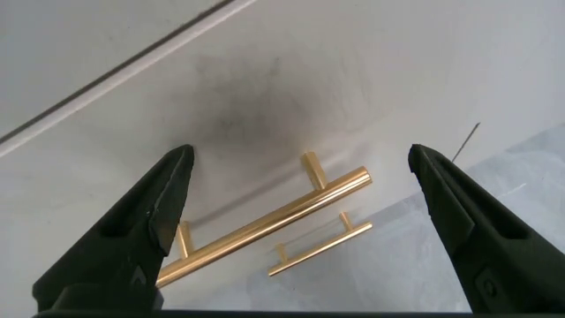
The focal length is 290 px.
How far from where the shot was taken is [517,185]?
1.750ft

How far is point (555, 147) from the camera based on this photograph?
0.530 metres

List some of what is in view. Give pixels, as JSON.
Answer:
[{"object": "drawer handle", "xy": [274, 220]}]

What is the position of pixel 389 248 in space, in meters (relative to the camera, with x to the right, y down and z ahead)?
(0.218, 0.181, 0.571)

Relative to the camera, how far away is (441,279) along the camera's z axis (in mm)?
532

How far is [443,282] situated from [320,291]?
0.769 feet

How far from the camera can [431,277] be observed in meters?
0.537

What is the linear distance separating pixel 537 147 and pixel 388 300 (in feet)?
1.320

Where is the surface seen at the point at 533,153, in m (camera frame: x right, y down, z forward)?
(0.482, -0.008, 0.540)

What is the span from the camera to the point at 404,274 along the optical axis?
551 mm

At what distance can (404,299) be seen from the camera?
54.2 cm

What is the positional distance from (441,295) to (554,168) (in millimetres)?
314

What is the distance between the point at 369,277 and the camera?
56.8 cm

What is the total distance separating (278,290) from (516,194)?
0.501m

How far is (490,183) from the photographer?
1.782 ft
